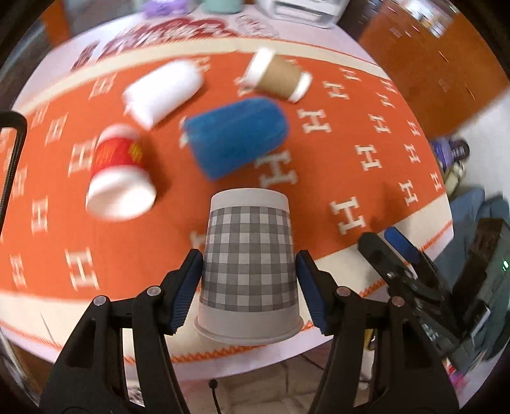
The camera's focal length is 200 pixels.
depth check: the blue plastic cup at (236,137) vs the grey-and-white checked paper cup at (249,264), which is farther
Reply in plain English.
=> The blue plastic cup, I'd say.
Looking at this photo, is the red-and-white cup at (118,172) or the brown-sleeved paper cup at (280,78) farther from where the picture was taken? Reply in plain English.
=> The brown-sleeved paper cup, by depth.
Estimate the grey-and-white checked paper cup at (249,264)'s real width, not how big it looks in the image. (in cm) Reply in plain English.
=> 5.5 cm, roughly.
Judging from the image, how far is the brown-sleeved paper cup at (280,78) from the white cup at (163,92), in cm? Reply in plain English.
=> Approximately 15.5 cm.
